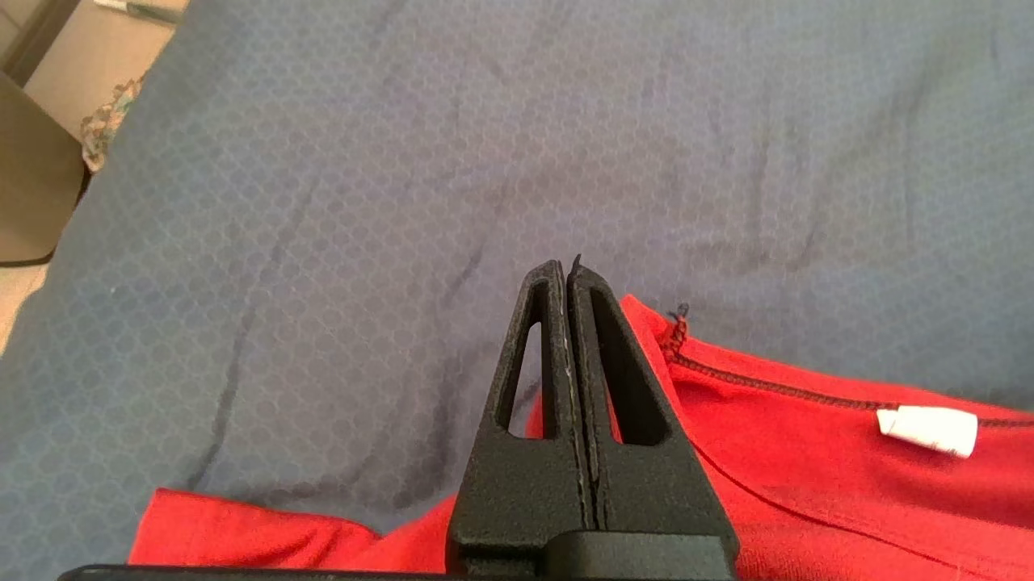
Tell me the width of the white neck tag in the real world. Tell me briefly. -> A grasp on the white neck tag requires a jaw opening of about 1.3 cm.
Please estimate the real-world length of the white neck tag, taking its longest visible dimension. Tell me briefly. -> In real life, the white neck tag is about 3.3 cm long.
